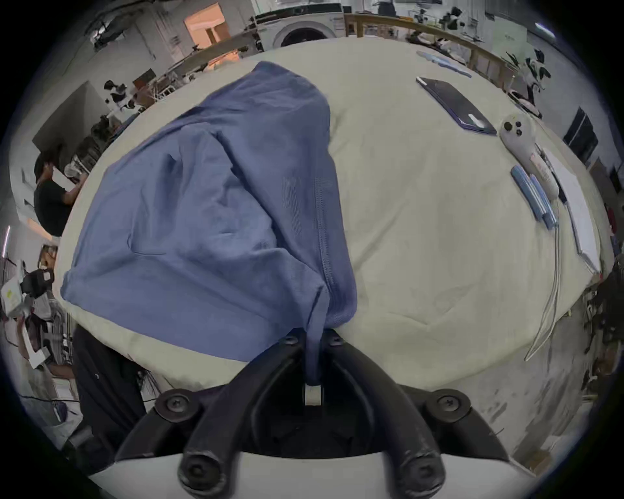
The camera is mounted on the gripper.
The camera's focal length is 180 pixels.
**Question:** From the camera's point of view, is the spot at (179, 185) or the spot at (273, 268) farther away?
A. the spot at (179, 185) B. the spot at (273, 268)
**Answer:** A

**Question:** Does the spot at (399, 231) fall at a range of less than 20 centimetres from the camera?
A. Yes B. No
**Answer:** A

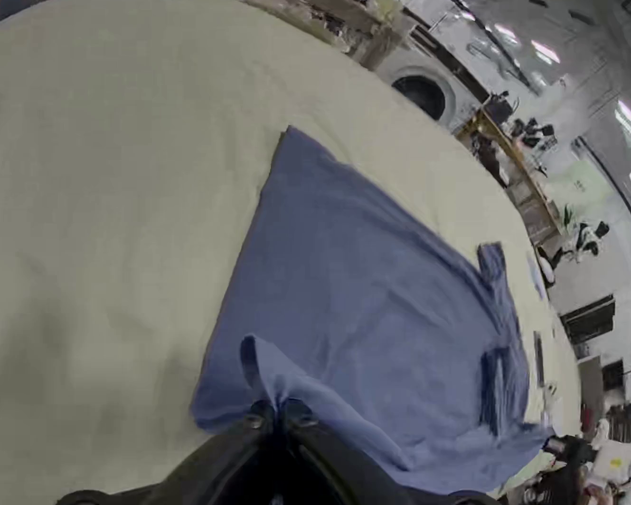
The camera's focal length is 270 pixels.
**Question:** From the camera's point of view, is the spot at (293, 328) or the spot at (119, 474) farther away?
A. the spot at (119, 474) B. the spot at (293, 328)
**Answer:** B

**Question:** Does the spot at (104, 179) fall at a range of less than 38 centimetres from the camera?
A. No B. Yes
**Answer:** B

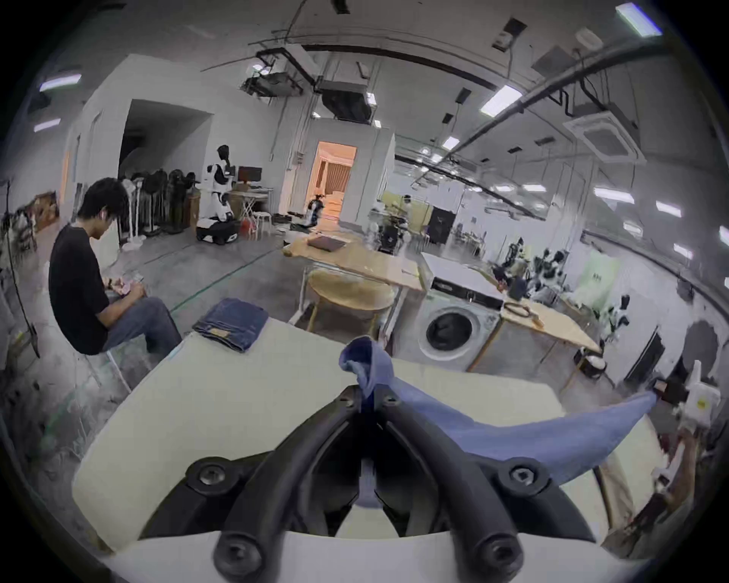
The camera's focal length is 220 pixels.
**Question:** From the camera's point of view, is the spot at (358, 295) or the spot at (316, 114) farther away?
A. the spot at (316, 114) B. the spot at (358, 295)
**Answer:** A

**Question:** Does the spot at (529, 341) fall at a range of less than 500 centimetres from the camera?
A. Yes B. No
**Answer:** A

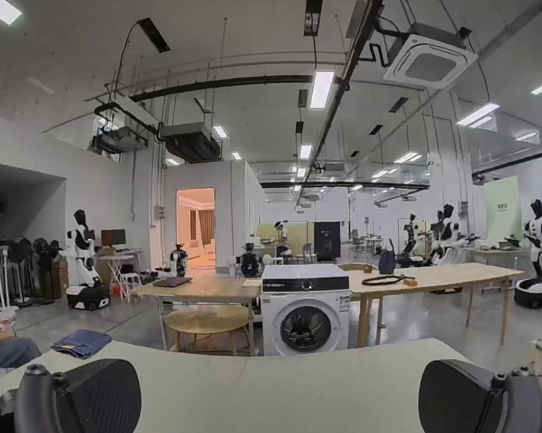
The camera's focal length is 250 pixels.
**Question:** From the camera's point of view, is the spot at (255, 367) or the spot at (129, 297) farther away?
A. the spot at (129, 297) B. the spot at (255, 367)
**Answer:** A

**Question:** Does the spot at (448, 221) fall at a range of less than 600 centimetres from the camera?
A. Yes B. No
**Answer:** A

